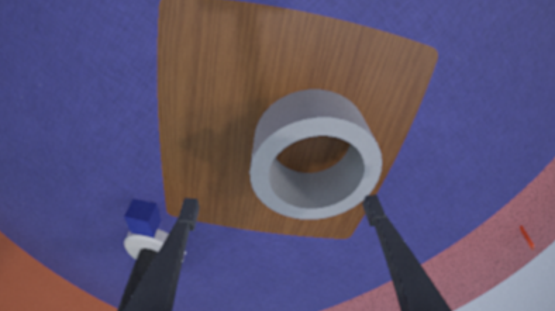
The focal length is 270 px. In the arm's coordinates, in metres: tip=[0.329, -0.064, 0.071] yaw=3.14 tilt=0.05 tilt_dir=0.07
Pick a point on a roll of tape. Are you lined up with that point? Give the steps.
Roll of tape: pixel (326, 183)
Where the gripper would land: (281, 149)
Offset right in the picture ~ 0.044 m
Offset up in the picture ~ -0.060 m
Picture right, in the arm's axes = (cos(yaw), sin(yaw)) = (cos(3.14), sin(3.14)) = (-1.000, 0.002)
Picture up, in the arm's axes = (-sin(yaw), cos(yaw)) = (-0.002, -1.000)
Move = offset right * picture right + offset up * picture up = 0.044 * (-1.000, 0.002) + (-0.060) * (-0.002, -1.000) = (-0.044, 0.060) m
New position = tip + move = (0.329, -0.064) + (-0.044, 0.060) = (0.285, -0.004) m
Distance to move = sqrt((-0.044)**2 + 0.060**2) = 0.074 m
Lined up (within 0.02 m)? 0.074 >= 0.02, so no
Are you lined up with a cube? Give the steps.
Cube: pixel (142, 218)
Where the gripper would land: (281, 149)
Offset right in the picture ~ -0.153 m
Offset up in the picture ~ -0.119 m
Picture right, in the arm's axes = (cos(yaw), sin(yaw)) = (cos(3.14), sin(3.14)) = (-1.000, 0.002)
Picture up, in the arm's axes = (-sin(yaw), cos(yaw)) = (-0.002, -1.000)
Move = offset right * picture right + offset up * picture up = -0.153 * (-1.000, 0.002) + (-0.119) * (-0.002, -1.000) = (0.153, 0.119) m
New position = tip + move = (0.329, -0.064) + (0.153, 0.119) = (0.482, 0.055) m
Distance to move = sqrt(0.153**2 + 0.119**2) = 0.194 m
Lined up (within 0.02 m)? 0.194 >= 0.02, so no
